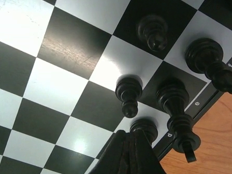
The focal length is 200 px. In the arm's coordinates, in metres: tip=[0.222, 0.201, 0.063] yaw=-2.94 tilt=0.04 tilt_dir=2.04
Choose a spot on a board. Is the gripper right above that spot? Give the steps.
Board: pixel (25, 48)
Going straight down, the gripper lands at: (131, 115)
Gap right in the picture ≈ -0.058 m
Gap up in the picture ≈ 0.033 m
Picture right, in the arm's axes = (cos(yaw), sin(yaw)) = (cos(-2.94), sin(-2.94)) = (-0.980, -0.200)
Picture up, in the arm's axes = (-sin(yaw), cos(yaw)) = (0.200, -0.980)
Move = gap right × picture right + gap up × picture up = -0.058 × (-0.980, -0.200) + 0.033 × (0.200, -0.980) = (0.063, -0.021) m
Target = tip + move = (0.222, 0.201) + (0.063, -0.021) = (0.285, 0.180) m
Distance to move = √(0.063² + (-0.021)²) = 0.066 m
Lined up (within 0.02 m)? 0.066 ≥ 0.02, so no
